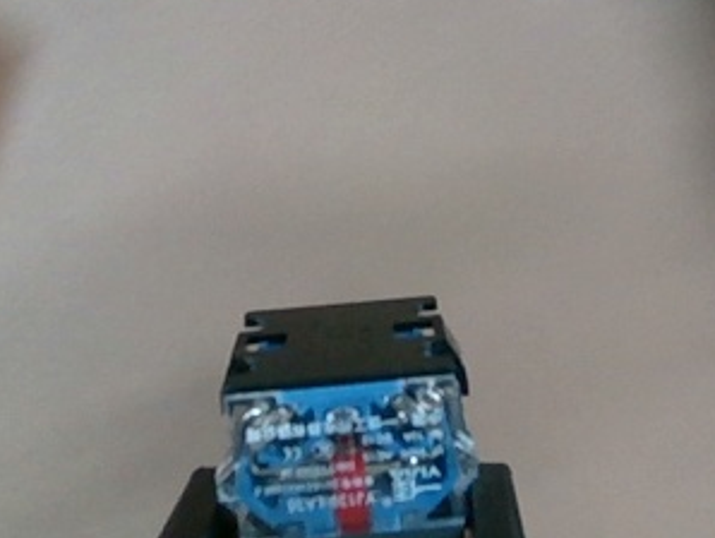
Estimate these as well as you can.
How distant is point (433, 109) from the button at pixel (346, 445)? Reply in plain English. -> Around 18.1 cm.
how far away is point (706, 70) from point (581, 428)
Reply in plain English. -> I'd say 12.8 cm.
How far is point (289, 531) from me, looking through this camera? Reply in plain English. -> It's about 13.5 cm away.
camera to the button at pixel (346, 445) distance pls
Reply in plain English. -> 13.4 cm.
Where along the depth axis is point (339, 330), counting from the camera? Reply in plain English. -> Depth: 15.1 cm.
